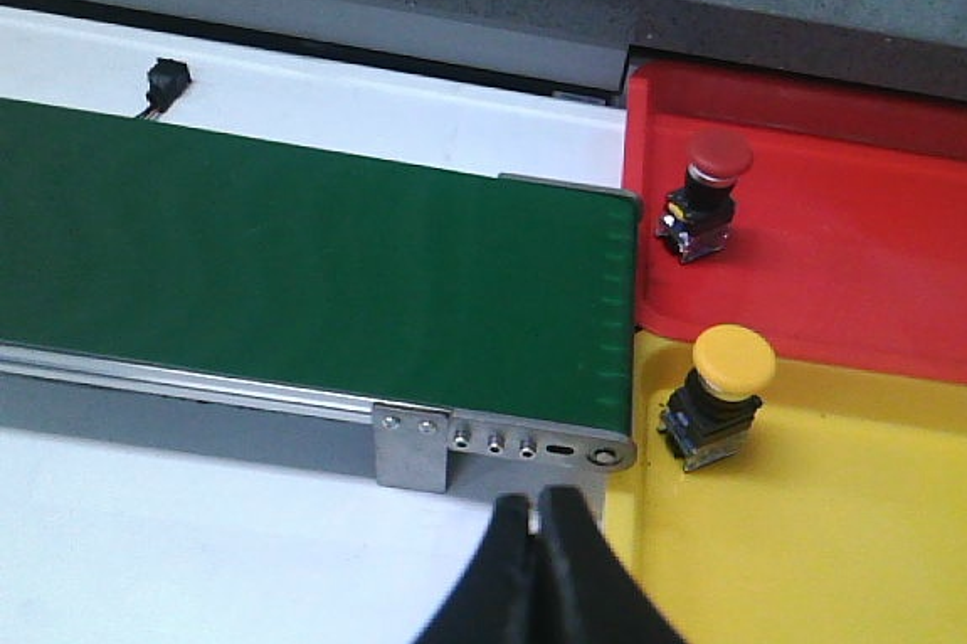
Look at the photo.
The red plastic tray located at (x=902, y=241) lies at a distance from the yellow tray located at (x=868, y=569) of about 24 centimeters.
